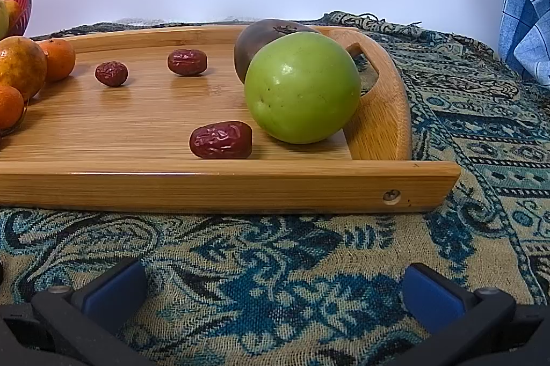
1. Does the green apple span more than 70 millimetres in width?
no
2. Which way across the photo must the bamboo tray at (x=147, y=188) be dragged so that it reaches the green apple? Answer right or left.
right
3. If someone slid the green apple over to the bamboo tray at (x=147, y=188), would it travel up or down in the frame?
down
